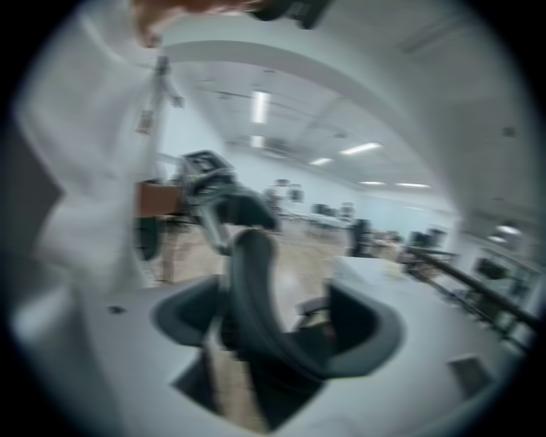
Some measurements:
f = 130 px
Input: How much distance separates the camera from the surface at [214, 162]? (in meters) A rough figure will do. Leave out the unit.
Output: 0.2
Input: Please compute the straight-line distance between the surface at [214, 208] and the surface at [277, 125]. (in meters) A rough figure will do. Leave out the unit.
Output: 4.8
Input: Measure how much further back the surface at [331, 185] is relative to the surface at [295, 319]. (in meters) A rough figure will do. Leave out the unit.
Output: 5.1
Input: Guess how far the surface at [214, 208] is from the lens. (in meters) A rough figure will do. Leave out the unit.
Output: 0.2
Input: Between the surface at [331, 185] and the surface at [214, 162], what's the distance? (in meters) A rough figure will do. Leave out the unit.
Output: 7.0
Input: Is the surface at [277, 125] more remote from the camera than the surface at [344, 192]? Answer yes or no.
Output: no
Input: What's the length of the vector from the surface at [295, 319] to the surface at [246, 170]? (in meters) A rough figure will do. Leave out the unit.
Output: 6.0
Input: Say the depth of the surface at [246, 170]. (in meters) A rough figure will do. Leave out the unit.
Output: 5.9
